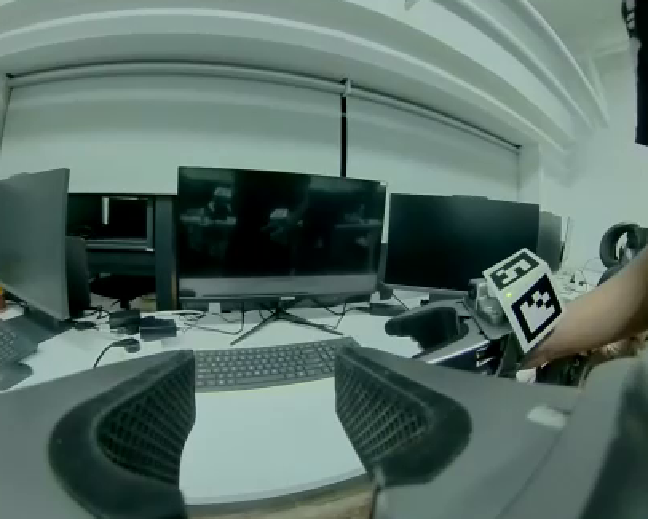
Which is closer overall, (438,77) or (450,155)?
(438,77)

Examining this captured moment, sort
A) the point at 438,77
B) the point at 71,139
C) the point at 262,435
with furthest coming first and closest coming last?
the point at 438,77 > the point at 71,139 > the point at 262,435

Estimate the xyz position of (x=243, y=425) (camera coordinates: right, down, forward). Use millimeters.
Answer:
(-124, 290, 361)

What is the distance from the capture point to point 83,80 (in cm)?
55.9

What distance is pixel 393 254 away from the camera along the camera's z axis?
833mm

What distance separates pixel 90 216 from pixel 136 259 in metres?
0.34

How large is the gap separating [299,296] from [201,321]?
31.9cm

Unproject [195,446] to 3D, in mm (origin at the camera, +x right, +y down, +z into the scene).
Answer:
(-180, 299, 294)

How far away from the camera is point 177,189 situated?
0.51 meters

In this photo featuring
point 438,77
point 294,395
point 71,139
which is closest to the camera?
point 294,395

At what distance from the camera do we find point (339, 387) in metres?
0.09

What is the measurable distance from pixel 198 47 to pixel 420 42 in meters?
1.06

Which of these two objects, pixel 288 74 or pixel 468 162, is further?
pixel 468 162

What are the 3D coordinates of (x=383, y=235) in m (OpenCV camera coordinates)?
(0.206, -0.079, 0.834)

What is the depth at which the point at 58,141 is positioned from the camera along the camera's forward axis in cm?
57.6

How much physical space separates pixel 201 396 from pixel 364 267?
58.6 cm

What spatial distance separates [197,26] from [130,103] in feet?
1.47

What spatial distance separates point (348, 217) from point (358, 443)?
0.68m

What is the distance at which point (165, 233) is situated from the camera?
0.90 metres

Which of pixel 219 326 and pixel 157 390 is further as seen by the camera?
pixel 219 326

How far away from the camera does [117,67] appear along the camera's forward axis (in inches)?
23.48

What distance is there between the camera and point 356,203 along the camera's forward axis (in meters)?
0.73

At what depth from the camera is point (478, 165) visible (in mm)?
1570
